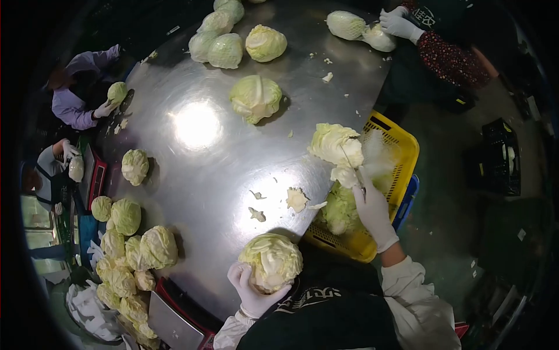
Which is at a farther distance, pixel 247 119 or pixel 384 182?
pixel 384 182

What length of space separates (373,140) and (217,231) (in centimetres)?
76.8

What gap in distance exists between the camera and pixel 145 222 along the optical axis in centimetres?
50.9

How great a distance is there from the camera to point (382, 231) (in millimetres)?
313

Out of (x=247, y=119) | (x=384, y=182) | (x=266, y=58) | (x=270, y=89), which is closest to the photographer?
(x=270, y=89)

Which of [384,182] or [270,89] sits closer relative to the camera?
[270,89]

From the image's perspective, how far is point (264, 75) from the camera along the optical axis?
0.52 m

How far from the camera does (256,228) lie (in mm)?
454

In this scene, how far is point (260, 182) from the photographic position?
46.1 cm

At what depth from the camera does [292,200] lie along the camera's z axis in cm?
44.2

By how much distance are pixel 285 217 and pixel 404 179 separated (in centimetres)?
57.5

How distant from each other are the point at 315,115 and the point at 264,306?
48.8 cm

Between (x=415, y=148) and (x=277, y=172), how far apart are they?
2.210 ft

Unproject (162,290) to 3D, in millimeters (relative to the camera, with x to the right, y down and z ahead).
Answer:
(-498, 408, 414)

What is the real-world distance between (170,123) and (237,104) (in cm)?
32.1

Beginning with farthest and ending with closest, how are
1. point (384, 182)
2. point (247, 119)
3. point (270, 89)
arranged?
point (384, 182)
point (247, 119)
point (270, 89)

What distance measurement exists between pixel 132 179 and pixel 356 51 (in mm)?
947

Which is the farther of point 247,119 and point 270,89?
point 247,119

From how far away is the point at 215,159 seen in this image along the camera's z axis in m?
0.48

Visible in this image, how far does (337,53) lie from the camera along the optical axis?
0.51 metres

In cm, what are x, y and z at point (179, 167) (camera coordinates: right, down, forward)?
(-38.4, -3.9, 49.1)

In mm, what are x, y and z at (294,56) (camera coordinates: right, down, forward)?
(-13, -429, 521)

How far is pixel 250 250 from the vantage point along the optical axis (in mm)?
327
